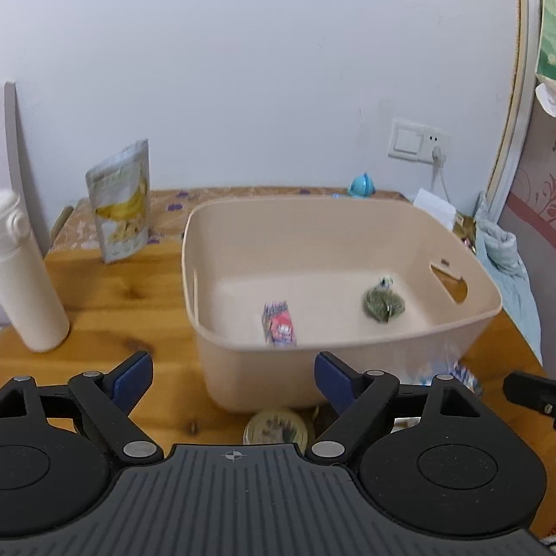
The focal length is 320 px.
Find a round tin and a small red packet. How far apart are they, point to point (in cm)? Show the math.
Round tin: at (278, 427), depth ≈ 24.8 cm
Small red packet: at (279, 328), depth ≈ 32.4 cm
Gap across the image ≈ 7.5 cm
Depth gap = 32.4 − 24.8 = 7.6 cm
Straight-line distance = √(gap across the image² + depth gap²) = √(7.5² + 7.6²) = 10.7 cm
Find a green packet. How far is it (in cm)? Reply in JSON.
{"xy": [384, 303], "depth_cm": 35.3}
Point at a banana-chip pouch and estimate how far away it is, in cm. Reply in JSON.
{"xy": [120, 205], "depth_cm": 41.5}
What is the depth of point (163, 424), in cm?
26.8
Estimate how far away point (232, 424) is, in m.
0.271
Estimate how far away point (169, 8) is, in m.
0.404
